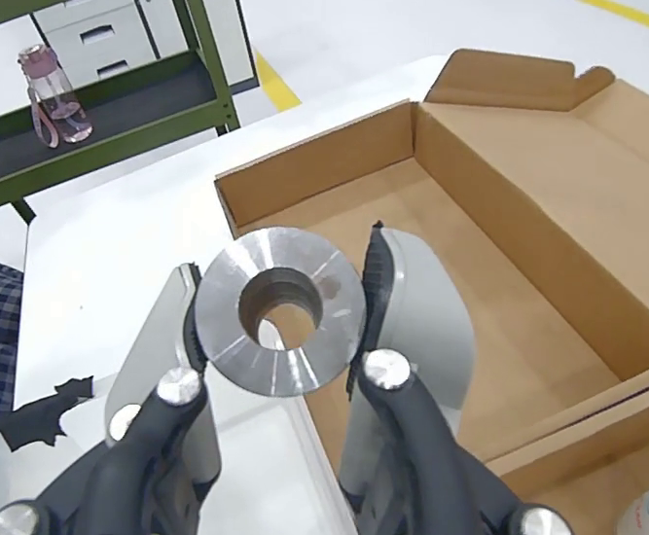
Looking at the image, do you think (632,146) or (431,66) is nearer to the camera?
(632,146)

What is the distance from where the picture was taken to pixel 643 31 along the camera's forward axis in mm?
1750

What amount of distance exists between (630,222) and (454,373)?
1.022 feet

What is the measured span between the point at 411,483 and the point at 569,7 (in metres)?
2.429

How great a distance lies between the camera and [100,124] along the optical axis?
109.0cm

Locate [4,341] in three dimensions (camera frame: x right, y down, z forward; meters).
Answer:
(-0.421, 0.098, 0.570)

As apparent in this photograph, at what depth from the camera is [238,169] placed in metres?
0.427

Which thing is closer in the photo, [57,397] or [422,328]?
[422,328]

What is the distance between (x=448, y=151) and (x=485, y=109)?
0.080 m

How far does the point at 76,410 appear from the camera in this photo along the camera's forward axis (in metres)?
0.274

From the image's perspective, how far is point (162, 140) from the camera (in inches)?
38.53

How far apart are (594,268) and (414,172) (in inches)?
8.55

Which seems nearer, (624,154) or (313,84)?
(624,154)

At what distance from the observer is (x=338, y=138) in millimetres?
444

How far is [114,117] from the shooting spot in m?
1.098

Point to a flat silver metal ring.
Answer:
[276, 369]

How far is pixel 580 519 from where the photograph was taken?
26.6 cm

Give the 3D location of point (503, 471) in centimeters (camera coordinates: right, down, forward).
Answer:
(8.6, 10.1, 23.1)
